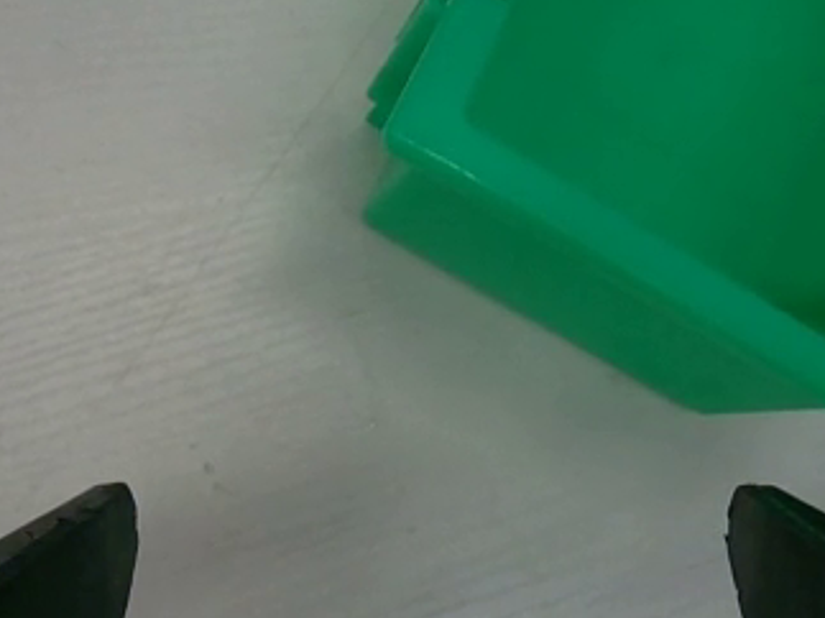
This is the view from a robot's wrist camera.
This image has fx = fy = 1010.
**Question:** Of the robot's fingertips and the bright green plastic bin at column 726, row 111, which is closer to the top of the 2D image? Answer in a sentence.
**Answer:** The bright green plastic bin at column 726, row 111 is closer to the top edge than the robot's fingertips.

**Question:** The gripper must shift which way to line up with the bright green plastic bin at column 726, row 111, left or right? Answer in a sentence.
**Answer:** Relative to my fingers, the bright green plastic bin at column 726, row 111 is on my right.

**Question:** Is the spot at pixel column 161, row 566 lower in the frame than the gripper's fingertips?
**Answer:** Yes.

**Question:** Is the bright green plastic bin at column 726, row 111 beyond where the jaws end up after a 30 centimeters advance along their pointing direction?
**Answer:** No

